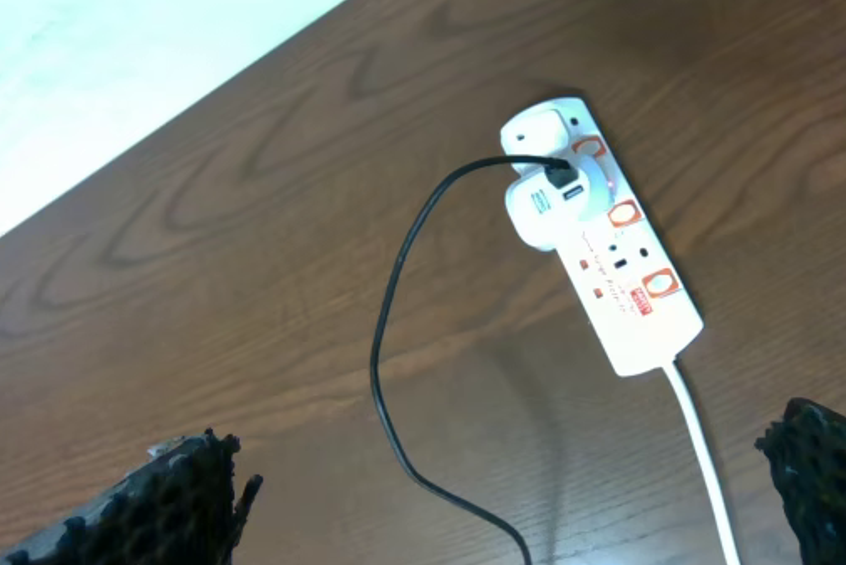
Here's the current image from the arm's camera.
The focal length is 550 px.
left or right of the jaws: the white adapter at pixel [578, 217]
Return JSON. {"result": "right"}
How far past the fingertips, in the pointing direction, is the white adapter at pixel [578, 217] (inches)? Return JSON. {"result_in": 10.5}
